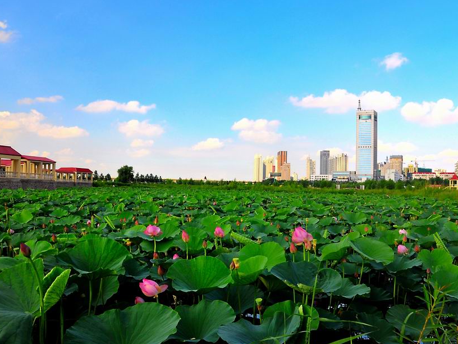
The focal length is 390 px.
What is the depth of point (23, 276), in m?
2.602
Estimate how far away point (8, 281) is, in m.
2.599
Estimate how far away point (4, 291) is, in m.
2.593
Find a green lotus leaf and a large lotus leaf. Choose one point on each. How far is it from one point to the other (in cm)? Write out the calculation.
Green lotus leaf: at (199, 274), depth ≈ 265.1 cm
Large lotus leaf: at (96, 257), depth ≈ 266.1 cm
Offset across the image ≈ 71.2 cm
Depth offset = 266.1 − 265.1 = 1.0 cm
Total distance = √(offset across the image² + depth offset²) = √(71.2² + 1.0²) = 71.2 cm
